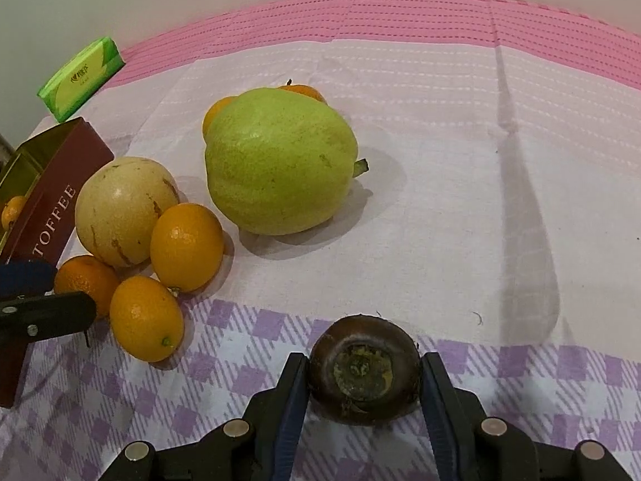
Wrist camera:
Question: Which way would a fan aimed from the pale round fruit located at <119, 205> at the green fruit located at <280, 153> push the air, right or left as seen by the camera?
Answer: right

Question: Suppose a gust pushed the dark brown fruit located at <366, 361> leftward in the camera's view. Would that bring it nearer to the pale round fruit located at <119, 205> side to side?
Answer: yes

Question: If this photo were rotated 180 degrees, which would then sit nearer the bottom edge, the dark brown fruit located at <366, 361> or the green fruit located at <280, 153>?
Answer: the green fruit

